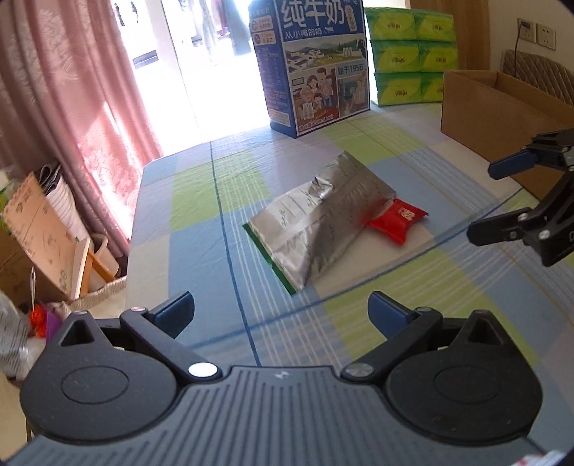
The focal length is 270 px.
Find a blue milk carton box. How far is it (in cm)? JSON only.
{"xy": [309, 47], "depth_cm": 39.4}
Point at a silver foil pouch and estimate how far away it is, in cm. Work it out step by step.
Location: (309, 225)
Opposite edges: (296, 187), (346, 247)
Apparent size = sqrt((346 - 296)^2 + (247 - 187)^2) = 78 px
Physical size: about 8.0 cm
Depth = focal length * physical size / apparent size = 270 * 8.0 / 78 = 27.7 cm
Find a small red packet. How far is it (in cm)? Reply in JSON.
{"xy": [401, 215], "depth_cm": 26.8}
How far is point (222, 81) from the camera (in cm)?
142.7
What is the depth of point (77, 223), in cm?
105.5
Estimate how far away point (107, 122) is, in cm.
106.9
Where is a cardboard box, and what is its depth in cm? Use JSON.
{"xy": [493, 112], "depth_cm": 29.4}
